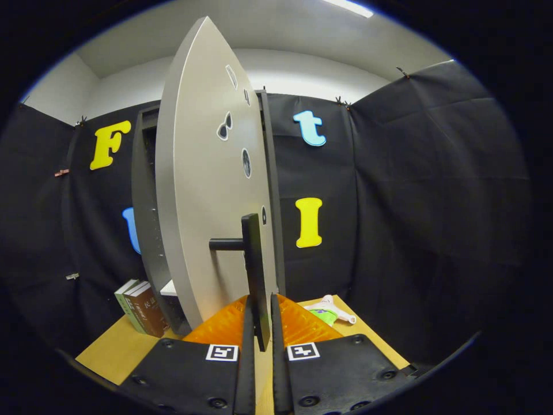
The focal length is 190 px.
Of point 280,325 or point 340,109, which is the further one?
point 340,109

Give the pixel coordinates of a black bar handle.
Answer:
(254, 271)

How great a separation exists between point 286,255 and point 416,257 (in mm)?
708

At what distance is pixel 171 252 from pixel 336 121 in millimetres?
1249

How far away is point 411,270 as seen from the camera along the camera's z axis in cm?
74.0

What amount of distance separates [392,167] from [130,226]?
1.37 meters

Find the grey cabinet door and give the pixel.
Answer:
(211, 196)

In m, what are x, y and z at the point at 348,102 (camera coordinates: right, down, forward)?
(0.533, -0.867, 1.086)

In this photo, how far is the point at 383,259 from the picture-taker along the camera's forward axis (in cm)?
92.6

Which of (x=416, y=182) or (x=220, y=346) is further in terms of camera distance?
(x=416, y=182)

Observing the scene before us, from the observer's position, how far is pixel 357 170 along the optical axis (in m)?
1.11

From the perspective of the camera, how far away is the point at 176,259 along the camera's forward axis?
100mm

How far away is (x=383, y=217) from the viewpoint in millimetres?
944

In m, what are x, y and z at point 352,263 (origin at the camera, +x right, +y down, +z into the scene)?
(0.493, 0.402, 1.100)

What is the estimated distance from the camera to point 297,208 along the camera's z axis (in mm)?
1004

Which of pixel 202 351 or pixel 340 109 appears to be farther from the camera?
pixel 340 109

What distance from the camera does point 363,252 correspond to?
1052mm

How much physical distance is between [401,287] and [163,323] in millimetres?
1157

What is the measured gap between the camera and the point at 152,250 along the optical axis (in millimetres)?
420

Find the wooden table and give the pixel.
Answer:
(119,351)
